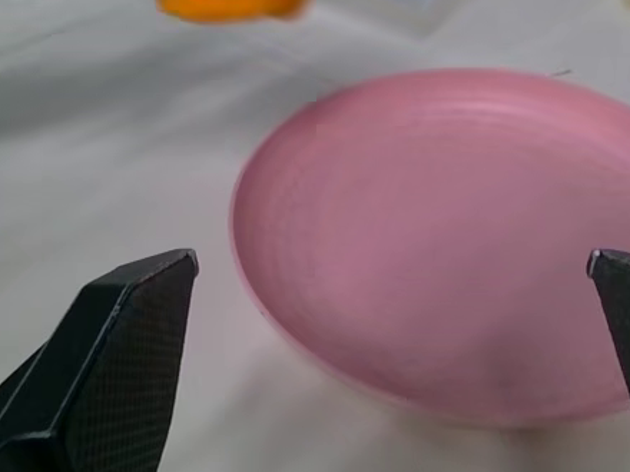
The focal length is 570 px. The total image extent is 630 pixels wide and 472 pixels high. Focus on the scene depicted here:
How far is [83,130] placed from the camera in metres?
0.332

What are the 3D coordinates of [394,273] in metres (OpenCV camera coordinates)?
(0.032, 0.015, 0.231)

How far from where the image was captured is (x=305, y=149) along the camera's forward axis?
0.277 meters

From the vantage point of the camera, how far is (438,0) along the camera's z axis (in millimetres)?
410

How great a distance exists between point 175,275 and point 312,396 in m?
0.124

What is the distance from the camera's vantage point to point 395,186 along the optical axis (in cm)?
26.8

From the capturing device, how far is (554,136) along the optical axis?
28.2 cm

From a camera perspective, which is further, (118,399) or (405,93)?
(405,93)

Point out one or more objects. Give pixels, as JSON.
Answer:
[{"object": "plate", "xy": [488, 232]}]

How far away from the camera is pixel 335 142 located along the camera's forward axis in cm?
28.4

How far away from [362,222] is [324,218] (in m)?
0.017

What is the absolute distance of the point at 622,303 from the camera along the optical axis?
0.307ft

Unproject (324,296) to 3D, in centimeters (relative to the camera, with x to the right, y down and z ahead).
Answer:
(0.4, 2.4, 22.1)

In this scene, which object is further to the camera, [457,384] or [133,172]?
[133,172]

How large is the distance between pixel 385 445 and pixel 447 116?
179 mm

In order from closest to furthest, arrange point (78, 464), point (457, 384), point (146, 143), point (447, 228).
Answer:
point (78, 464)
point (457, 384)
point (447, 228)
point (146, 143)

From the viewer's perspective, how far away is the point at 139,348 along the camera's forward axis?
0.076m
